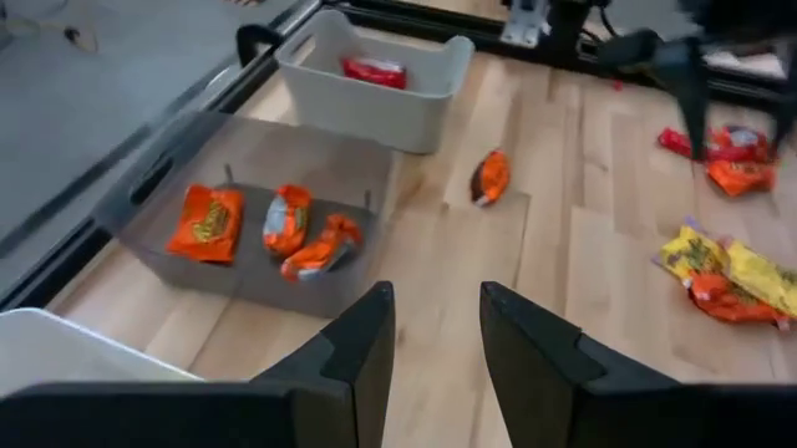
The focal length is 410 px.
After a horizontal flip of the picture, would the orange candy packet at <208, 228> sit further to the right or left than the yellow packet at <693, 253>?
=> right
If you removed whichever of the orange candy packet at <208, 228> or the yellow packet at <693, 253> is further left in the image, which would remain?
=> the yellow packet
